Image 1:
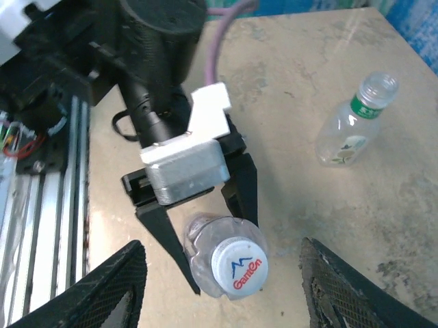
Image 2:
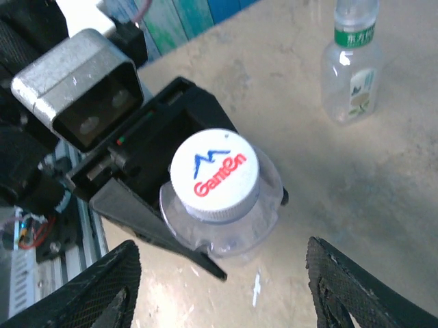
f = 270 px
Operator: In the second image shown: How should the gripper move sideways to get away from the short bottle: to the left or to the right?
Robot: Left
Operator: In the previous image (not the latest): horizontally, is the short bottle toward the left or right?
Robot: Right
